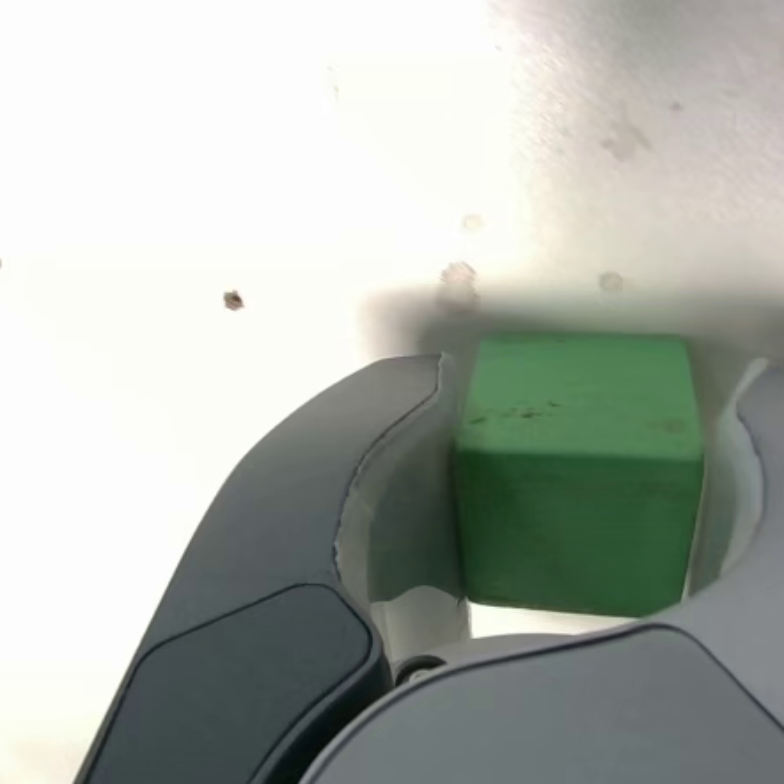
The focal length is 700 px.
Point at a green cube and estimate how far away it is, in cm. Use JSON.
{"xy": [580, 453], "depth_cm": 11.1}
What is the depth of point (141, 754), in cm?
6.3
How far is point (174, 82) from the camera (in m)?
0.13
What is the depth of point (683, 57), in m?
0.11
